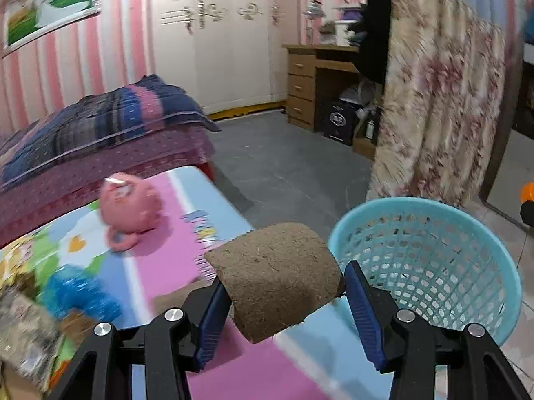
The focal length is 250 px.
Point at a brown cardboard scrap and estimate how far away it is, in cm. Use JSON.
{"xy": [278, 274], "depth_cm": 10.7}
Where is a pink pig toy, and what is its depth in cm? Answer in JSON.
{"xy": [129, 204], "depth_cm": 26.9}
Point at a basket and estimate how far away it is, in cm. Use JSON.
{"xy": [437, 259], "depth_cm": 35.5}
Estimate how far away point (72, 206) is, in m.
0.79
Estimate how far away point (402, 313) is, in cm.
7.3
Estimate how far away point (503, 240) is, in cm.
94.6
